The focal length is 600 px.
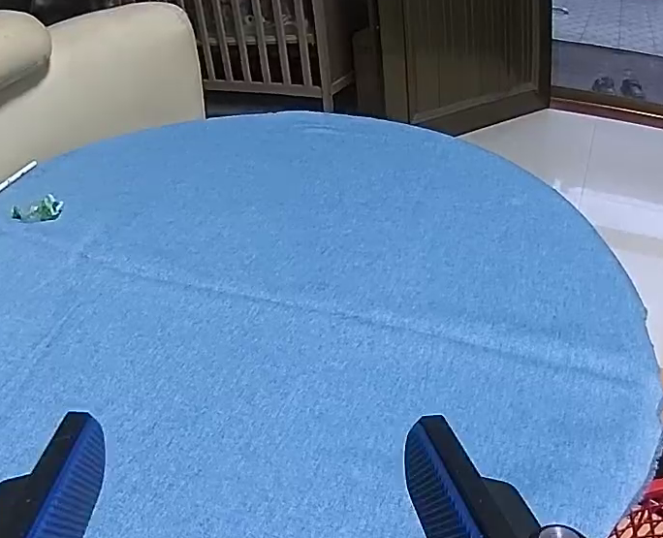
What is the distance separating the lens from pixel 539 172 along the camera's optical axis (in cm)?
199.8

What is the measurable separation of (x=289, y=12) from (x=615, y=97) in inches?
61.25

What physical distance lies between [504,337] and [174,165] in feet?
1.634

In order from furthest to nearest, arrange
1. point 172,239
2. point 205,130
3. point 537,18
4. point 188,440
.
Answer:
point 537,18
point 205,130
point 172,239
point 188,440

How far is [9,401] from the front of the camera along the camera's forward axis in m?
0.415

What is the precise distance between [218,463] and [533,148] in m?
2.076

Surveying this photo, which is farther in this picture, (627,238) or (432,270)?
(627,238)

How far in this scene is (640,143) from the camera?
2163 mm

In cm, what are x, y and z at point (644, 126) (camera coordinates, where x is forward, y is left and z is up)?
(230.8, -138.6, 60.5)

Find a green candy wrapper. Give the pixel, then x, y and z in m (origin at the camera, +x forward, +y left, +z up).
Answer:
(39,211), at (0.675, 0.360, 0.071)

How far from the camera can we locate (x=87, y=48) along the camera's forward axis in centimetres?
90.7

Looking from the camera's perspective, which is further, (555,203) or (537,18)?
(537,18)

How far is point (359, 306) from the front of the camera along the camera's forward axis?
1.623 feet

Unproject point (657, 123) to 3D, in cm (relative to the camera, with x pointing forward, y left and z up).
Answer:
(234.6, -148.7, 63.4)

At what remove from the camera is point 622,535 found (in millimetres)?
388

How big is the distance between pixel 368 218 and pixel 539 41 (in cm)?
209.9

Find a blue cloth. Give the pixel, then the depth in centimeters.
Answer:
(289, 337), 46.6 centimeters

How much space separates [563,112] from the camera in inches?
96.29

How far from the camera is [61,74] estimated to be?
86.2 cm
